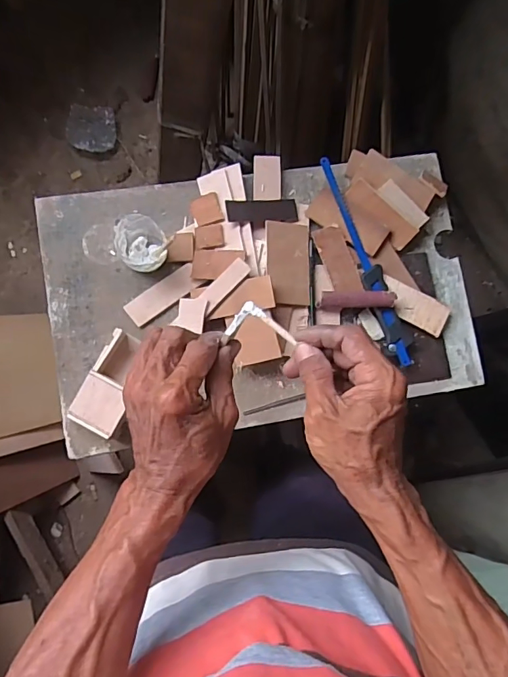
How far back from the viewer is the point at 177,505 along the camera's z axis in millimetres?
326

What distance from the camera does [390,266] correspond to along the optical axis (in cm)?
65.9

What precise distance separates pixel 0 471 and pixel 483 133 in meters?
1.209

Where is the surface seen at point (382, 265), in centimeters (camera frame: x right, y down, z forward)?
(17.8, -10.1, 65.6)

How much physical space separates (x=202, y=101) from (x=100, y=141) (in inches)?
17.88

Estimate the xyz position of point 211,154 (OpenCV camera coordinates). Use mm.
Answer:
(-110, -472, 1219)

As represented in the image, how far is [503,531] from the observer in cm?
103.2

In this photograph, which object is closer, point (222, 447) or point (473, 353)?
point (222, 447)

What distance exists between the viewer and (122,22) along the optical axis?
117.3cm

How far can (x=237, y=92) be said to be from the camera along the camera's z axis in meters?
1.075

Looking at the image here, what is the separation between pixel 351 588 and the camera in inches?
16.18

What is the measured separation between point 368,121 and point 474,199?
36.1 centimetres

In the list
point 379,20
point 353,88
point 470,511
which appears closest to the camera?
point 379,20

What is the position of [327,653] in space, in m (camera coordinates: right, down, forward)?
(0.052, 0.222, 0.335)

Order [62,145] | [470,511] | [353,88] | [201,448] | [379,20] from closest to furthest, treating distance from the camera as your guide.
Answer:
1. [201,448]
2. [379,20]
3. [353,88]
4. [470,511]
5. [62,145]

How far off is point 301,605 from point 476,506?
0.825 metres

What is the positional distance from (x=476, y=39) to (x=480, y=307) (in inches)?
26.56

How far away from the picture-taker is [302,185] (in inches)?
26.55

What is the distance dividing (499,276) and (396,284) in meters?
0.754

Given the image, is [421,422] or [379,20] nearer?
[379,20]

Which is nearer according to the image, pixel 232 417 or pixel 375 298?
pixel 232 417

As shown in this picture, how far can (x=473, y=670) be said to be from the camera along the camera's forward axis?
0.949ft

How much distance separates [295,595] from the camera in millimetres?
383
